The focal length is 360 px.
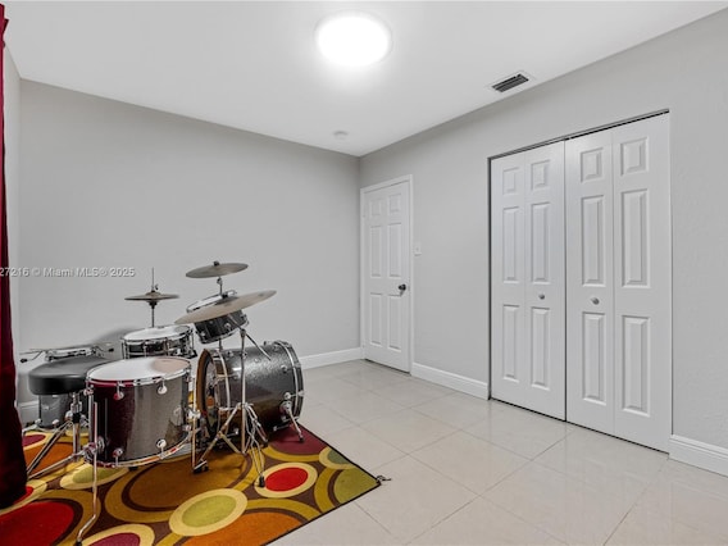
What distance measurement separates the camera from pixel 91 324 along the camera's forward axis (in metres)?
3.00

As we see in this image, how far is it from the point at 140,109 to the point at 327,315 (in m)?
2.66

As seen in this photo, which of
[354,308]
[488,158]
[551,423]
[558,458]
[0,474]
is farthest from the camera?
[354,308]

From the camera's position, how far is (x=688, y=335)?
2.01m

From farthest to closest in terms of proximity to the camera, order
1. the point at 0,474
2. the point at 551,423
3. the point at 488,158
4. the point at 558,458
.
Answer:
the point at 488,158, the point at 551,423, the point at 558,458, the point at 0,474

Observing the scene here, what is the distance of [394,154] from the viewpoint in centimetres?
406

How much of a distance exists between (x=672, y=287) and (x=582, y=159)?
1020 millimetres

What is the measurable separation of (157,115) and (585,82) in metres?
3.46

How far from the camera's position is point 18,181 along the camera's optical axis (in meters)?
2.77

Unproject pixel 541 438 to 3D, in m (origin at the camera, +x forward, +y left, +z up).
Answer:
(2.38, -1.20, -1.12)

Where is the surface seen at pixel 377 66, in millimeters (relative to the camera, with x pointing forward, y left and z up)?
(2475, -98, 1415)

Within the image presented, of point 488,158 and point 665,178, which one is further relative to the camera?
point 488,158

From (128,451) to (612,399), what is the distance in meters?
2.80

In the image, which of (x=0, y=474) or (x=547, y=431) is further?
(x=547, y=431)

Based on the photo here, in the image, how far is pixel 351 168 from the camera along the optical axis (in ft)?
14.9

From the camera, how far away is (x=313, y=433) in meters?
2.53

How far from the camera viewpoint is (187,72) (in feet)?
8.60

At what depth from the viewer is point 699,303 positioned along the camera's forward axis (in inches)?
77.6

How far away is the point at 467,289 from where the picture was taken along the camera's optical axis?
10.8 feet

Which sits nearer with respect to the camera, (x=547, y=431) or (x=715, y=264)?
(x=715, y=264)

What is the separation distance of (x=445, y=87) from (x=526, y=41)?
69 centimetres

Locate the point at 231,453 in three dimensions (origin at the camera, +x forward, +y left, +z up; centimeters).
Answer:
(231, 82, -113)

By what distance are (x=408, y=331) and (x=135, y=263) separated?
104 inches
